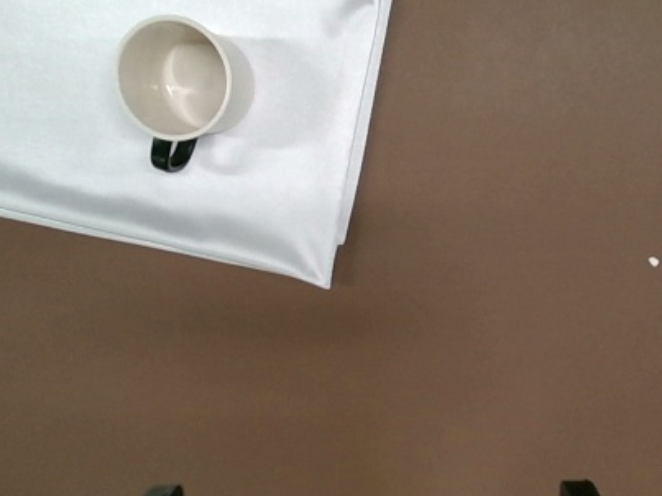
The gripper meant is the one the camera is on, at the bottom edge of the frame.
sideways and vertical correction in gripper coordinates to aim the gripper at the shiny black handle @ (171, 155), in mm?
left by 194 mm, up by 105 mm
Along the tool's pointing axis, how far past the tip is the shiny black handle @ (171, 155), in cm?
39.0 cm
